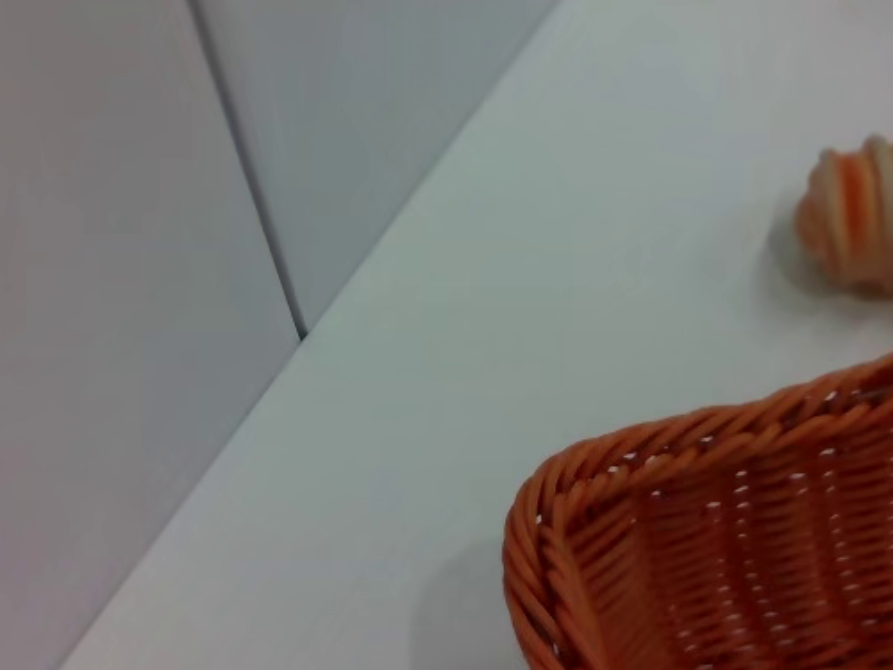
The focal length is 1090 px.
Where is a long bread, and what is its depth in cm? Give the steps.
Pixel: (874, 215)
Edges: (867, 140), (867, 293)
Apparent size = 293 - 140 = 153 px
True size ~ 5.8 cm
Depth = focal length * true size / apparent size = 1090 * 5.8 / 153 = 41.3 cm
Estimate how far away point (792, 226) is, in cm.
44.4
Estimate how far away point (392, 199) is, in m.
0.467
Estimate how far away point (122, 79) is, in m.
0.293
